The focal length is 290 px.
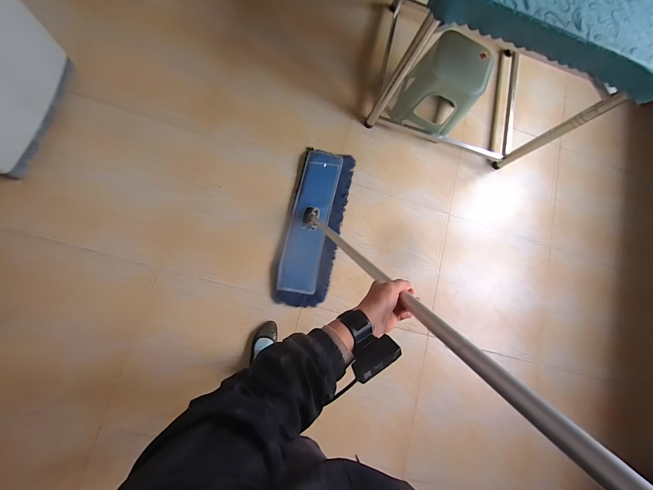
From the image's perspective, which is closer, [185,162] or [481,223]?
[185,162]

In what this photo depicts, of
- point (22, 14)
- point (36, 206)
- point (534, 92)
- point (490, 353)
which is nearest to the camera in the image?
point (22, 14)

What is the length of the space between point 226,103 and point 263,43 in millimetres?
376

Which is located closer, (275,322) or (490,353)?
(275,322)

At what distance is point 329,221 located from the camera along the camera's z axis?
1269mm

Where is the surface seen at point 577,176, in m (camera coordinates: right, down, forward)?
(1.336, -0.361, 1.546)

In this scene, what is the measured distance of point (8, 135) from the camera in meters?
1.00

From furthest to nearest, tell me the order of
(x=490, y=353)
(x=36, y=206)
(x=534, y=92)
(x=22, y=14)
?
(x=534, y=92) → (x=490, y=353) → (x=36, y=206) → (x=22, y=14)

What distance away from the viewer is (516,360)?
57.22 inches

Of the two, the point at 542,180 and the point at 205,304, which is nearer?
the point at 205,304

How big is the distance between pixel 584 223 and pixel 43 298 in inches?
106.12

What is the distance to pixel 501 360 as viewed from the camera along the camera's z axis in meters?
1.44

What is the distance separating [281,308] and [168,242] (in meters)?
0.56

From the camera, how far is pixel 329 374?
35.8 centimetres

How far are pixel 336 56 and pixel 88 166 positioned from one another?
1192 millimetres

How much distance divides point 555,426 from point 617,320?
2.07 m

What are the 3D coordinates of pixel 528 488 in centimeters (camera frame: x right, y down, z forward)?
(105.6, 127.6, 150.5)

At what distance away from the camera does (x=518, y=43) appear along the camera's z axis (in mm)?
832

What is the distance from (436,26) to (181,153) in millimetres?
1022

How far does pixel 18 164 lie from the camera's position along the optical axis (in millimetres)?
1070

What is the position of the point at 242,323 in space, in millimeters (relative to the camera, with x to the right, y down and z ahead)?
(-347, 326, 1184)

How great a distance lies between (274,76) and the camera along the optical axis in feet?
4.44

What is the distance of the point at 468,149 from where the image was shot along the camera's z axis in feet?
4.85
